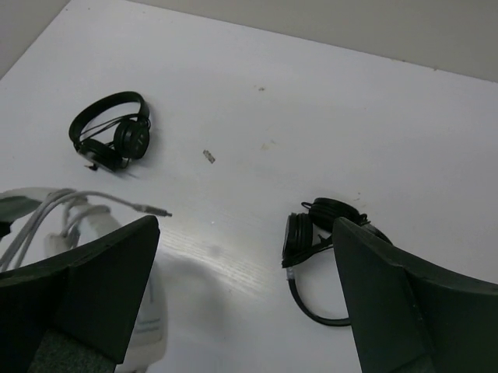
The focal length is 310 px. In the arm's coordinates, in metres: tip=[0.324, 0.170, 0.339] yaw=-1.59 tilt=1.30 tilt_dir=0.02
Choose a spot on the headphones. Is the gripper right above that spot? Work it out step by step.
Headphones: pixel (128, 145)
Spot straight below the gripper: (283, 289)
Error right in the image: about -0.244 m
Error up in the image: about 0.221 m
Image right, in the arm's axes = (cos(yaw), sin(yaw)) = (cos(-1.59), sin(-1.59)) = (-0.019, -1.000)
Image up, in the arm's axes = (-sin(yaw), cos(yaw)) = (1.000, -0.019)
Move = error right * image right + error up * image up = -0.244 * (-0.019, -1.000) + 0.221 * (1.000, -0.019) = (0.226, 0.240) m
Target = tip + move = (0.324, 0.170) + (0.226, 0.240) = (0.550, 0.410) m
Length of the move = sqrt(0.226^2 + 0.240^2) = 0.330 m
Lined up (within 0.02 m)? 0.330 >= 0.02, so no
